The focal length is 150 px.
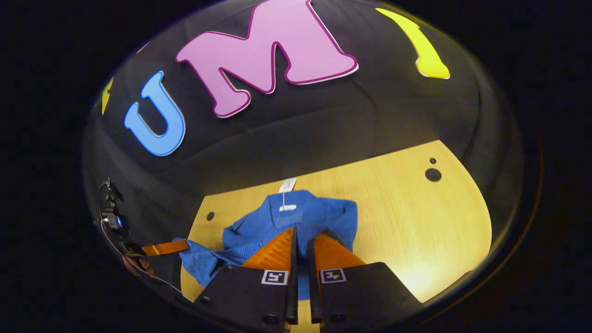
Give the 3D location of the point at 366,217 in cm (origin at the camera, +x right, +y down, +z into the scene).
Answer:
(16.8, 13.0, 32.4)

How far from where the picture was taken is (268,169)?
0.512 metres

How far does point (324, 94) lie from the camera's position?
281 mm

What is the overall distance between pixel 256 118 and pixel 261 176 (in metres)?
0.274

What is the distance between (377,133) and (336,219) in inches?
11.28

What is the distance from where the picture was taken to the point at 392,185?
1.176 ft

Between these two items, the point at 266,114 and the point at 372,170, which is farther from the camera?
the point at 372,170

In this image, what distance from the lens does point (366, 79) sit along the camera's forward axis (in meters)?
0.237

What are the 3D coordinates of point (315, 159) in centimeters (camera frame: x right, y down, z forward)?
(5.4, -4.0, 46.6)

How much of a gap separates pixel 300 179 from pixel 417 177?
1.306 feet

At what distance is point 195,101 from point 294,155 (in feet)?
1.126

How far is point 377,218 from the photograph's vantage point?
1.010 feet

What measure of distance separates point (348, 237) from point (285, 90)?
1.265 ft

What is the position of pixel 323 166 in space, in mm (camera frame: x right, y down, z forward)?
(85, -17, 497)

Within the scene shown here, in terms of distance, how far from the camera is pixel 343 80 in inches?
9.77

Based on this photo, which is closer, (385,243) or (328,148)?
(385,243)

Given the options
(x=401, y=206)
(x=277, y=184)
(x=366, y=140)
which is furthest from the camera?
(x=277, y=184)

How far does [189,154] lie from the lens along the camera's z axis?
0.429 m

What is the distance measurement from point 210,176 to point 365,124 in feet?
1.956

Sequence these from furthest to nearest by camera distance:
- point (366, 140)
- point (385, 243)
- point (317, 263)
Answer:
point (366, 140), point (385, 243), point (317, 263)

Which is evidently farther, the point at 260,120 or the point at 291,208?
the point at 291,208

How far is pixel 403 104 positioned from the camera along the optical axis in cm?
27.3

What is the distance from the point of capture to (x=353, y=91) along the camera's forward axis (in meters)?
0.268
